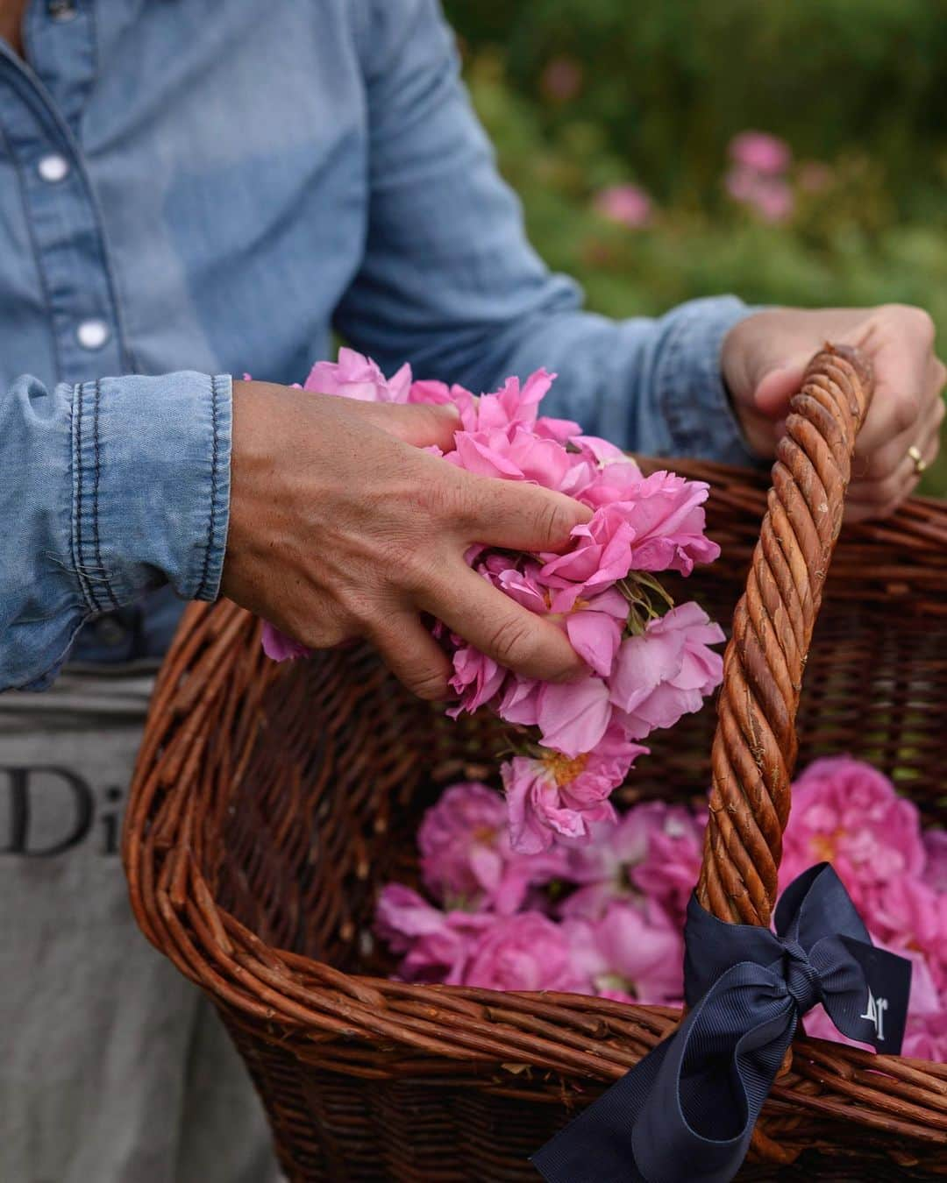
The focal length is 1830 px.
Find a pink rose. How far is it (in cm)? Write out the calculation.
Location: (851, 825)
Opposite edges: (793, 791), (922, 868)
Size in pixels = sqrt((922 - 793)^2 + (868 - 791)^2) = 150 px
True size ≈ 7.2 cm
Depth = focal length * true size / size in pixels = 1830 * 7.2 / 150 = 87.8 cm
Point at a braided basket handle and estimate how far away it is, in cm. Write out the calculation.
Location: (778, 639)
Opposite edges: (721, 918), (835, 345)
Size in pixels = sqrt((835 - 721)^2 + (918 - 345)^2) = 584 px
True size ≈ 19.3 cm
Depth = focal length * true size / size in pixels = 1830 * 19.3 / 584 = 60.5 cm
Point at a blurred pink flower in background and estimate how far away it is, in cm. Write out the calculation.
Location: (479, 853)
Opposite edges: (428, 811), (526, 893)
Size in pixels = sqrt((526 - 428)^2 + (893 - 811)^2) = 128 px
True size ≈ 6.3 cm
Depth = focal length * true size / size in pixels = 1830 * 6.3 / 128 = 90.1 cm
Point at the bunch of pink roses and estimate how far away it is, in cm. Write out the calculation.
Location: (570, 594)
Opposite edges: (502, 388), (612, 818)
Size in pixels = sqrt((612 - 502)^2 + (818 - 388)^2) = 444 px
True size ≈ 15.4 cm
Depth = focal length * true size / size in pixels = 1830 * 15.4 / 444 = 63.5 cm
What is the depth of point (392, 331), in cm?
100.3
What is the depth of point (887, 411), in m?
0.76
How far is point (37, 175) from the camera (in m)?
0.78
